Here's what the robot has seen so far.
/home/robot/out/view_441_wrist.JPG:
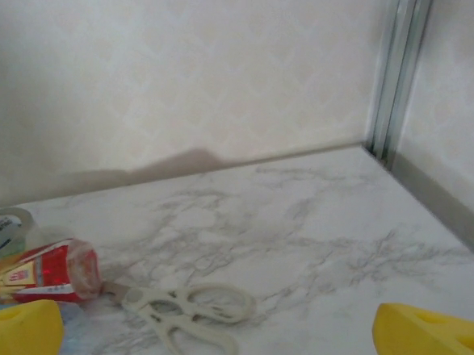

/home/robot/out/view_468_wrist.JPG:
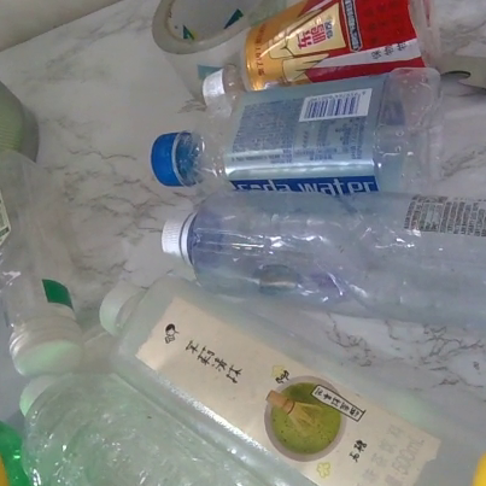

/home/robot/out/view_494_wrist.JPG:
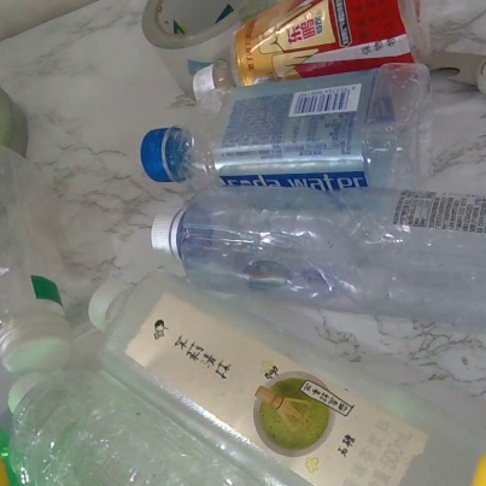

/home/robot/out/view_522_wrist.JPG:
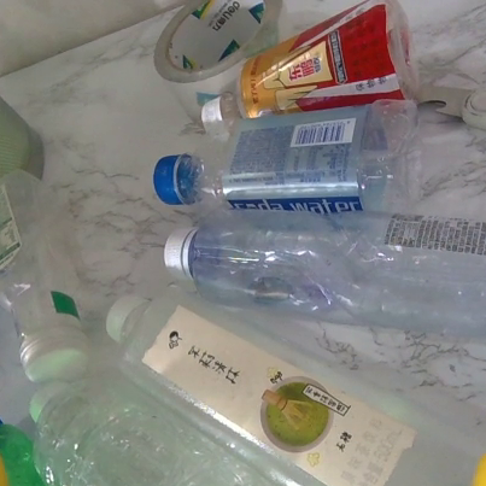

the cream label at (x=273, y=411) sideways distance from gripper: right by 1.3 centimetres
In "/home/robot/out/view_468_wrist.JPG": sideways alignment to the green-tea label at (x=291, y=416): right by 1.8 centimetres
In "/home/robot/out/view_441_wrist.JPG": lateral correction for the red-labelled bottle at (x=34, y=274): left by 16.4 centimetres
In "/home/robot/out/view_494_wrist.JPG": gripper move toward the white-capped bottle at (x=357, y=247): right by 4.7 centimetres, up by 0.9 centimetres and forward by 11.0 centimetres
